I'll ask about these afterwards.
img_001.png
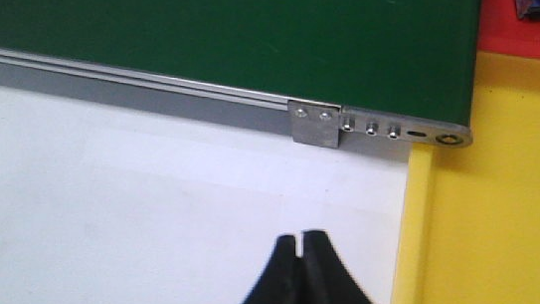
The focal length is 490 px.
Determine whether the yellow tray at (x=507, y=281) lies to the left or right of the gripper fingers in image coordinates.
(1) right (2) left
(1)
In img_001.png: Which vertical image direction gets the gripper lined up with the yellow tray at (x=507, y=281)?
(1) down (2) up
(1)
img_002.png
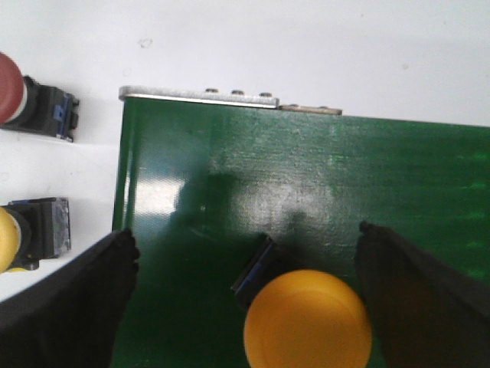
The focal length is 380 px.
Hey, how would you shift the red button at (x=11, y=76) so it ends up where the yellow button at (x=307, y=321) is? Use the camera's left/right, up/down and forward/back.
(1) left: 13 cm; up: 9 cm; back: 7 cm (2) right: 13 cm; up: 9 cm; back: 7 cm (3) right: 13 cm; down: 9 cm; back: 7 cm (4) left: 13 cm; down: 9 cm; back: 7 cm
(3)
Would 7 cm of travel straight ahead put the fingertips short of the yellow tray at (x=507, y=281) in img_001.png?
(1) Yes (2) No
(1)
